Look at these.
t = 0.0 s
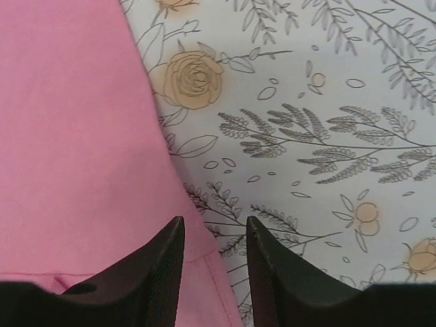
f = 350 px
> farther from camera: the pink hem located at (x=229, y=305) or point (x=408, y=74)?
The pink hem located at (x=229, y=305)
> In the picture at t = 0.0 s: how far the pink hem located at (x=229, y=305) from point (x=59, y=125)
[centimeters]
12.5 cm
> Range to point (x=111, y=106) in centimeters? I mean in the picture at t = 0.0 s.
16.6 cm
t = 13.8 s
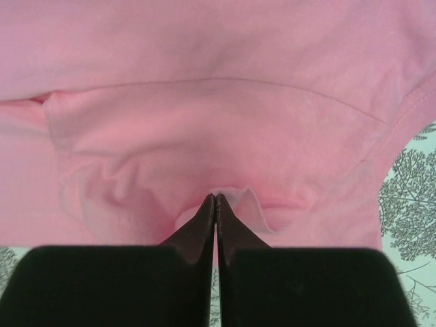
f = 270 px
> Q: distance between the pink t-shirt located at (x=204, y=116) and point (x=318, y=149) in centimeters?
7.9 cm
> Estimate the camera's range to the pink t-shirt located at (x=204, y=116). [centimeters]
17.1 cm
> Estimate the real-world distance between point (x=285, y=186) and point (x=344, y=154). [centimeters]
4.6 cm
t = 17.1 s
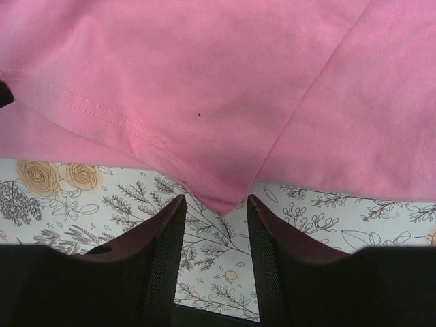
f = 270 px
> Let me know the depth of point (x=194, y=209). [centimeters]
19.1 cm
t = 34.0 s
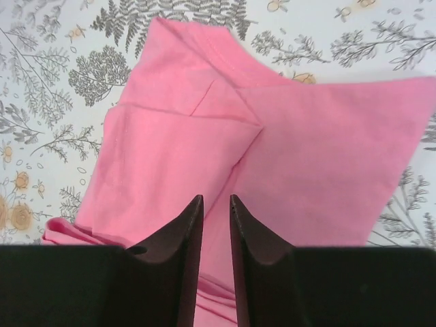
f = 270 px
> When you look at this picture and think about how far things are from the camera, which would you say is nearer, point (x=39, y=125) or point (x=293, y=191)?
Point (x=293, y=191)
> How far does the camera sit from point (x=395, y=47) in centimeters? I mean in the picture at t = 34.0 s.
17.5 cm
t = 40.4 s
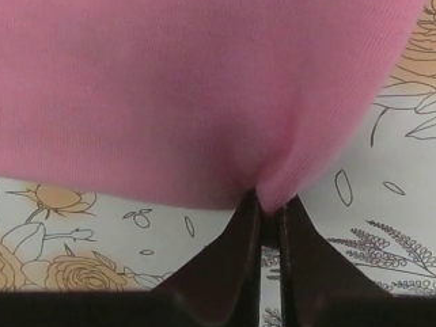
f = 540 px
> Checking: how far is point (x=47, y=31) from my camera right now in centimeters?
12.3 cm
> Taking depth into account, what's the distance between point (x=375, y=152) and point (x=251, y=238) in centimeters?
4.9 cm
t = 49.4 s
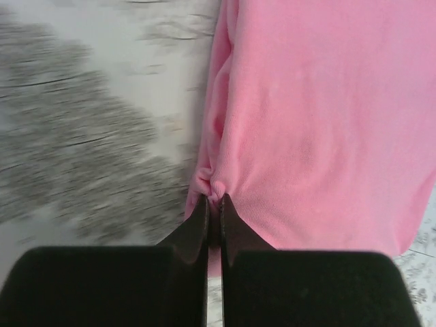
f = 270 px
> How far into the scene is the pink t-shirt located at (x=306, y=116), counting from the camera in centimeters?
17.1 cm
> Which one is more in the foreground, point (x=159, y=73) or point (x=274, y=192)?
Point (x=159, y=73)
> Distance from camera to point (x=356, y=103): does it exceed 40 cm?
No
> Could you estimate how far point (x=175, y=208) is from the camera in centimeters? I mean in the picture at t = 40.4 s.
15.9 cm
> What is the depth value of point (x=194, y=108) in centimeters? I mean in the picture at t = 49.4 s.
14.3 cm
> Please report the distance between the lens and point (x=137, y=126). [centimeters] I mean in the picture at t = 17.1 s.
16.9 cm
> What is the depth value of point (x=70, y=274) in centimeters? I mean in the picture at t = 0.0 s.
18.2 cm
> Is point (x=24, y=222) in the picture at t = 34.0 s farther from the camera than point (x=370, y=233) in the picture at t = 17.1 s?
Yes
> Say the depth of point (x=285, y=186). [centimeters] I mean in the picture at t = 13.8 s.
19.2 cm
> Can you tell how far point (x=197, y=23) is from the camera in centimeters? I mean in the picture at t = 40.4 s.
11.7 cm
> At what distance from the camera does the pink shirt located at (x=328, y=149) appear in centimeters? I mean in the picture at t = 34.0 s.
18.8 cm
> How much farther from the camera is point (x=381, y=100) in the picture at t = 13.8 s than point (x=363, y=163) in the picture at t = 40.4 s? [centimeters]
2.8 cm
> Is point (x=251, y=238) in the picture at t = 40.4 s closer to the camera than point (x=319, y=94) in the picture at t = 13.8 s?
Yes
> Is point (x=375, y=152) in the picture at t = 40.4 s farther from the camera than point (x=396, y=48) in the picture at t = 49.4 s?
No
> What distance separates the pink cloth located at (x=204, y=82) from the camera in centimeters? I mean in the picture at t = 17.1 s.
14.9 cm
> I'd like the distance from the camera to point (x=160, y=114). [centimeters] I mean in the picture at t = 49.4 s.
13.6 cm
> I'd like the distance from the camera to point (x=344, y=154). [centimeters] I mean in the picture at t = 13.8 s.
18.0 cm
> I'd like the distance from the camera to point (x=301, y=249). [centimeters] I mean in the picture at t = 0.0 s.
17.3 cm
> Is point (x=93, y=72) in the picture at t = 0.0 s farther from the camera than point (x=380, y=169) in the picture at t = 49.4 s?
No
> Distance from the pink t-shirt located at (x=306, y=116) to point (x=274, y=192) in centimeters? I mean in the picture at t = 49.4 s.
5.3 cm
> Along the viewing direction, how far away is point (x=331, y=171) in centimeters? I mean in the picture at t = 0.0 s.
16.5 cm
